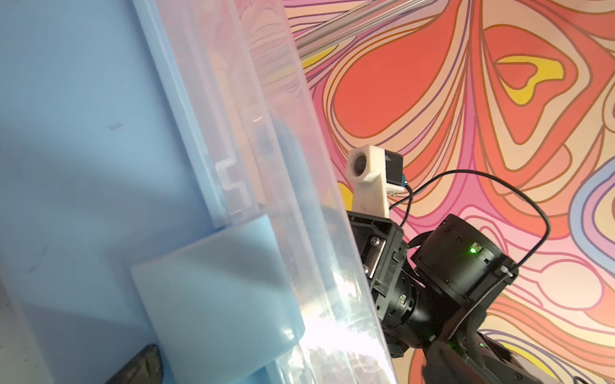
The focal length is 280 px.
(1) Checking: how far is the blue latch near (219, 304) from my camera right now? Reply in plain English.
Solution: The blue latch near (219, 304) sits 0.088 m from the camera.
(2) From this vantage point, how far off is the tool kit case near (19, 131)? Reply in plain English.
Solution: Relative to the camera, the tool kit case near (19, 131) sits at a depth of 0.080 m.
(3) Would you say the point at (603, 305) lies more than 1.3 m from where the camera is? (yes/no)
Solution: no
